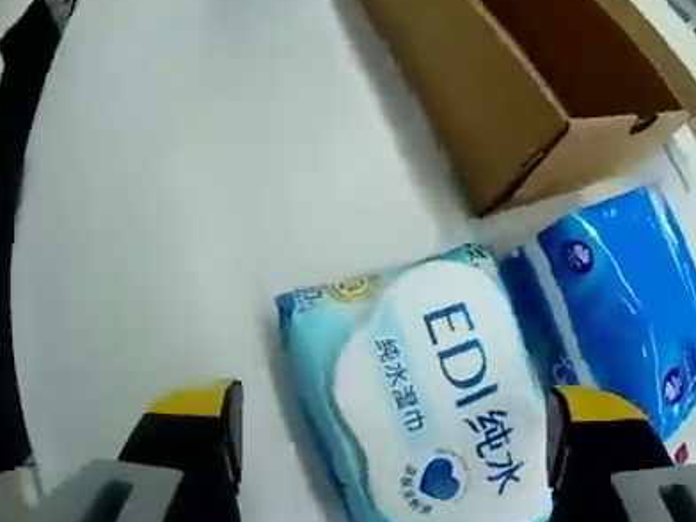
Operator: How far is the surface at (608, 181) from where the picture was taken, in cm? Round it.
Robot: 24 centimeters
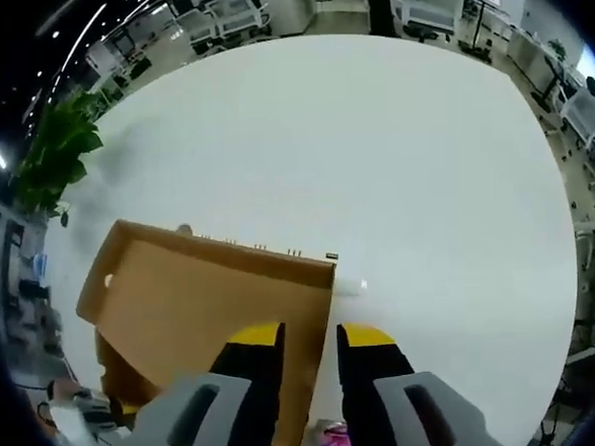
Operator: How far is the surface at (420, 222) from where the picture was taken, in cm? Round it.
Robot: 22 centimeters
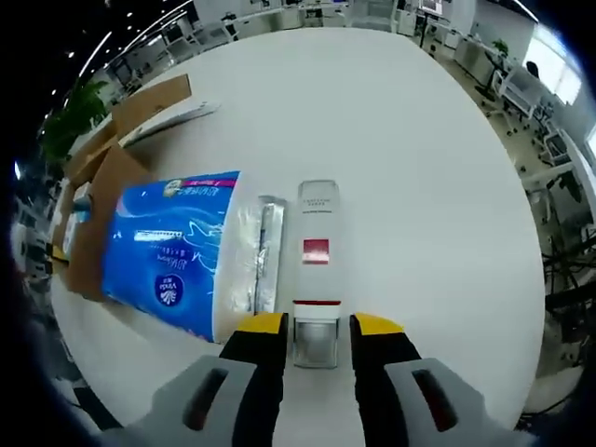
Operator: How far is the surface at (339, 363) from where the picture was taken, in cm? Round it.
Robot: 12 centimeters
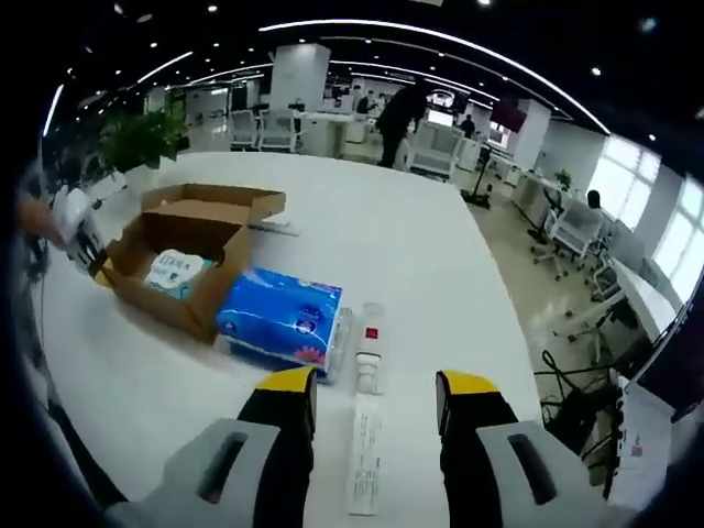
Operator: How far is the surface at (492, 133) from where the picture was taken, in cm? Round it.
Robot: 260 centimeters
